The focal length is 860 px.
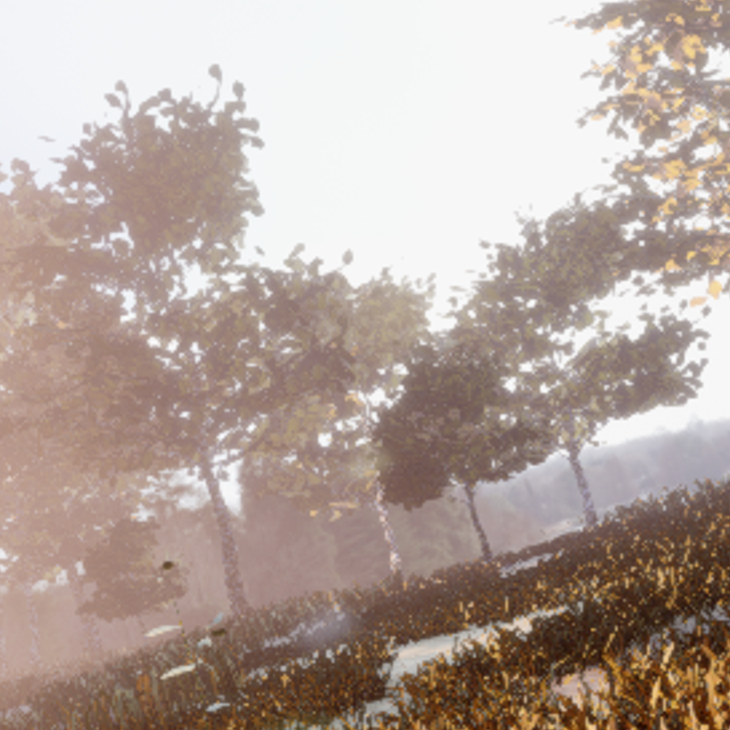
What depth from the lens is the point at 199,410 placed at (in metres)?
41.5

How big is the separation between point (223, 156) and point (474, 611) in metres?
36.4

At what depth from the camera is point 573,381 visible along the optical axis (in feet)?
159

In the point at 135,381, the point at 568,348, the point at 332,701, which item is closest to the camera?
the point at 332,701

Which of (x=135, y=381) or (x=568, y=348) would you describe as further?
(x=568, y=348)

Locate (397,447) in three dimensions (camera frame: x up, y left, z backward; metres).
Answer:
(-3.32, -1.17, -32.34)

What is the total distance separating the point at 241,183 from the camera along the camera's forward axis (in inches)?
1788

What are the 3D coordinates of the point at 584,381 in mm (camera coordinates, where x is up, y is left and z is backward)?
(-1296, -12322, -49367)

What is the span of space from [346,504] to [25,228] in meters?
28.8

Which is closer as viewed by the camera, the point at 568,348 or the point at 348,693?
the point at 348,693

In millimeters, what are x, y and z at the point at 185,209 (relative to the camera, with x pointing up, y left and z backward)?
(6984, 8679, -43248)

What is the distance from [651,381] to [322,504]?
2125cm

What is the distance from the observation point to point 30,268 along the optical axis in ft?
146

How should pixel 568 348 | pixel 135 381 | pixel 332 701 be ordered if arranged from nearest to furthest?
pixel 332 701
pixel 135 381
pixel 568 348

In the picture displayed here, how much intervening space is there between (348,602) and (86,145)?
2661 centimetres

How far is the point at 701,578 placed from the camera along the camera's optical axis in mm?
10960

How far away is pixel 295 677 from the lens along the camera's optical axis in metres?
13.1

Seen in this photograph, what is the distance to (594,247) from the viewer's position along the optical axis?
50776 mm

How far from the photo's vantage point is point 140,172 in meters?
42.2

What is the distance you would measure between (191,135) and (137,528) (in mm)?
20585

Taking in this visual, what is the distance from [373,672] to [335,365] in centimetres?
3129

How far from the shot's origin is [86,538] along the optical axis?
5948cm
